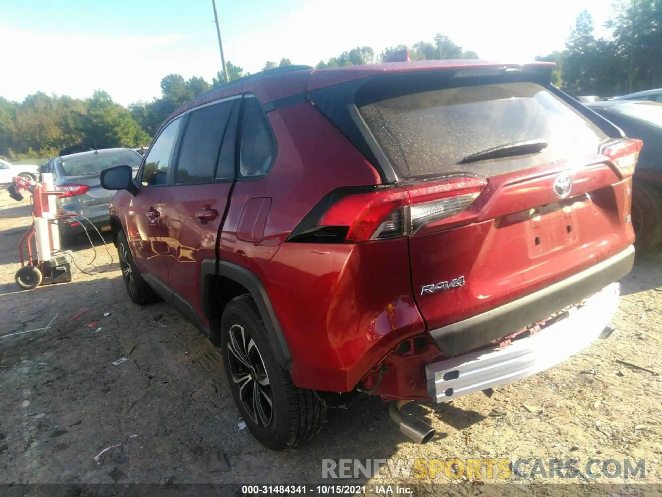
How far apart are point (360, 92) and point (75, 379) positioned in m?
3.12

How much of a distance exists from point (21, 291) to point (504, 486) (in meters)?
6.17

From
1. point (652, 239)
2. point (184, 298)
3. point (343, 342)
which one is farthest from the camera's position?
point (652, 239)

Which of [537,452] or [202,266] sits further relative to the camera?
[202,266]

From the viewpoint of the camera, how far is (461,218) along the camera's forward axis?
178 centimetres

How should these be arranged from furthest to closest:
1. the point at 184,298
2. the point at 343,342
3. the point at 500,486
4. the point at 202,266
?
1. the point at 184,298
2. the point at 202,266
3. the point at 500,486
4. the point at 343,342

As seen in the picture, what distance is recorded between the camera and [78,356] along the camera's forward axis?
156 inches

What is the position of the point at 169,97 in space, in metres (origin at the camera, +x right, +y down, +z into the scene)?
(-26.14, -24.41, 74.75)

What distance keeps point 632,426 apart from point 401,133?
1.96 meters

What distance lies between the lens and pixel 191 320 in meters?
3.23

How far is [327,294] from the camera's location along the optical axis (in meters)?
1.79

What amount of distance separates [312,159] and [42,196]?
5364 mm

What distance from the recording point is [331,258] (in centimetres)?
177

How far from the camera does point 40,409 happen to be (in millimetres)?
3172

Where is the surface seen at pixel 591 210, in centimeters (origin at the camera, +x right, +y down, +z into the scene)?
(127, -18, 226)

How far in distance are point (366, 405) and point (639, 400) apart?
154 centimetres

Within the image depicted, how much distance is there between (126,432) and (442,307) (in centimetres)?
215

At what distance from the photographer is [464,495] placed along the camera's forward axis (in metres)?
2.12

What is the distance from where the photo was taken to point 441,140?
6.42ft

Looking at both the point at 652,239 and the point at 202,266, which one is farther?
the point at 652,239

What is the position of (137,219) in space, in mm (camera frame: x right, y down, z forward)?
(-1638, -246, 3908)

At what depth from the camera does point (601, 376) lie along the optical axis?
2852 mm
